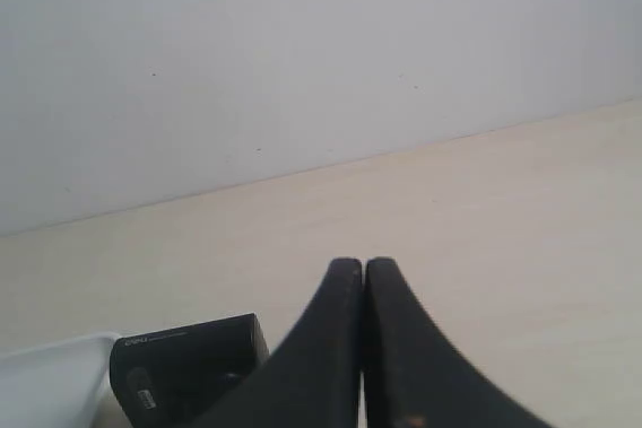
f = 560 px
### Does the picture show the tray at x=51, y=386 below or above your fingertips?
Below

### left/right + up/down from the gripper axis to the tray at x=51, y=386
243 millimeters to the left, 262 millimeters down

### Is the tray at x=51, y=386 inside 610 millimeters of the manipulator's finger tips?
Yes

